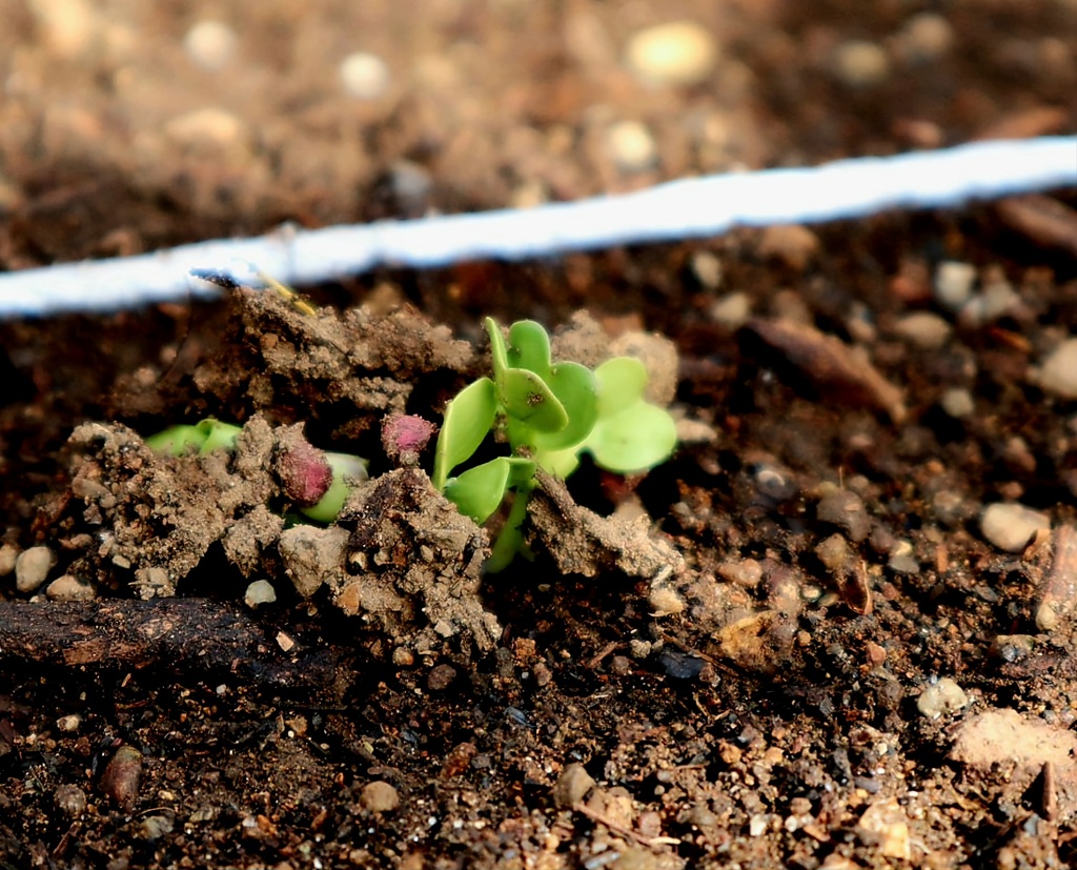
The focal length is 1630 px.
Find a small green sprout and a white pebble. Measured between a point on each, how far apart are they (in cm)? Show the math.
Small green sprout: pixel (544, 427), depth ~ 10.7 cm
White pebble: pixel (672, 54), depth ~ 18.0 cm
Difference in the image plane ~ 4.4 cm
Depth difference = 18.0 - 10.7 = 7.3 cm
Distance = sqrt(difference in the image plane**2 + depth difference**2) = sqrt(4.4**2 + 7.3**2) = 8.5 cm
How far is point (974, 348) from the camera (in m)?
0.140
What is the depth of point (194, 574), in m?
0.109
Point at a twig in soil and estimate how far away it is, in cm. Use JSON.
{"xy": [626, 830], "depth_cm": 9.7}
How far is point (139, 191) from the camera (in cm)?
15.0
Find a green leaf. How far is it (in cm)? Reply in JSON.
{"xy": [464, 427], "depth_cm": 10.5}
